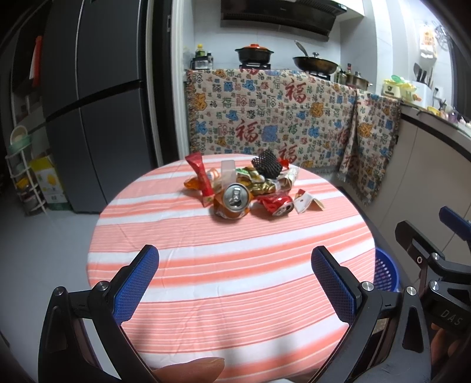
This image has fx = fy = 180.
If the frame were rotated by two half-turns, where would the red wrapper sit relative to the crushed red can at [278, 206], right or left? -> left
If a vertical line swept across the image from left to right, which would it hit last: the red wrapper or the crushed red can at [278, 206]? -> the crushed red can
